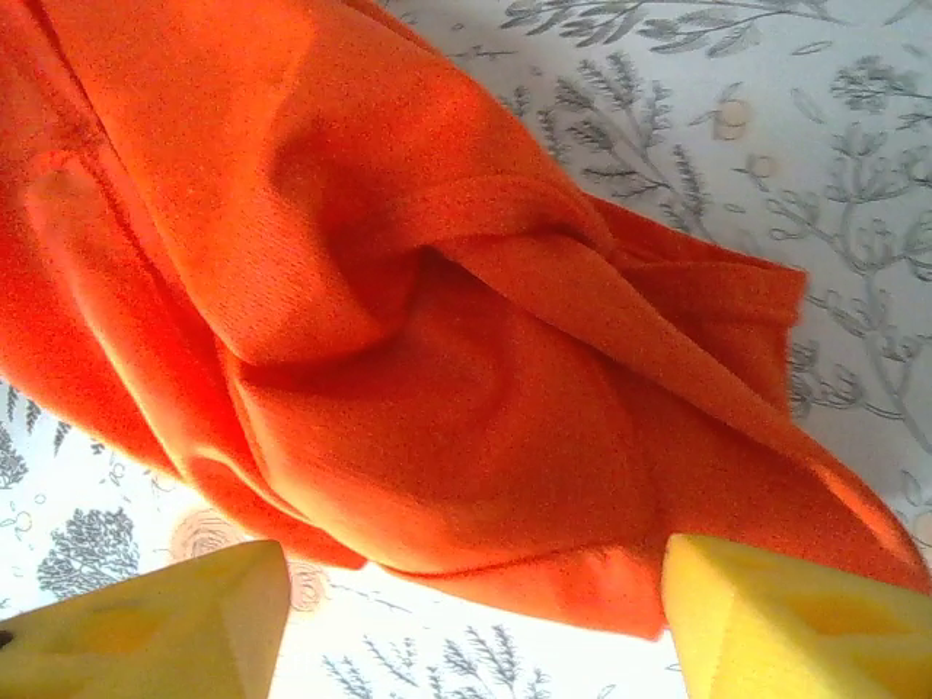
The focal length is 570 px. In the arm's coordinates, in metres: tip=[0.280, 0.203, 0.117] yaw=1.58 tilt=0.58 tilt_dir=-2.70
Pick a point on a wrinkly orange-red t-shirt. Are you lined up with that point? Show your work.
Wrinkly orange-red t-shirt: at (302, 275)
Where the gripper would land: (519, 517)
Error right in the picture ≈ -0.044 m
Error up in the picture ≈ 0.054 m
Picture right, in the arm's axes = (cos(yaw), sin(yaw)) = (cos(1.58), sin(1.58)) = (-0.009, 1.000)
Picture up, in the arm's axes = (-sin(yaw), cos(yaw)) = (-1.000, -0.009)
Move = error right × picture right + error up × picture up = -0.044 × (-0.009, 1.000) + 0.054 × (-1.000, -0.009) = (-0.054, -0.044) m
New position = tip + move = (0.280, 0.203) + (-0.054, -0.044) = (0.226, 0.159) m
Length of the move = √((-0.054)² + (-0.044)²) = 0.070 m
Lined up (within 0.02 m)? 0.070 ≥ 0.02, so no
